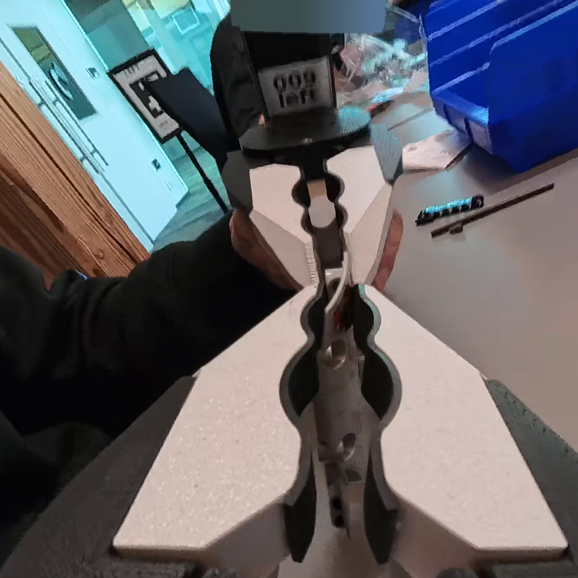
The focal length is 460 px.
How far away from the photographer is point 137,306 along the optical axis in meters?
0.376

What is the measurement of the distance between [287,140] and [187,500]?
213 millimetres

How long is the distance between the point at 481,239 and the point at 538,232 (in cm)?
3.9

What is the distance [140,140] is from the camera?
503.7 cm

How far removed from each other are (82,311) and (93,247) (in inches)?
19.22

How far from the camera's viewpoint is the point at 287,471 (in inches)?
2.86

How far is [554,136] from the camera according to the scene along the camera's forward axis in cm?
35.8

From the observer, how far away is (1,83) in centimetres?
83.1

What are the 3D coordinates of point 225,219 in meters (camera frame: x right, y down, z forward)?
(-0.044, -0.049, 0.352)

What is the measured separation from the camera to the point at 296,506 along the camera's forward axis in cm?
6.9

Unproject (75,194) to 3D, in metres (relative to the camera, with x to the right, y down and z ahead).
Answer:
(-0.367, -0.159, 0.871)

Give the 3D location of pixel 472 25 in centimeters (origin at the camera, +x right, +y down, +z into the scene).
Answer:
(19.9, -27.8, 49.6)

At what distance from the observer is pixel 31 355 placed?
37.3 centimetres

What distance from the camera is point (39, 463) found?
0.300 metres

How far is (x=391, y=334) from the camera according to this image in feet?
0.346
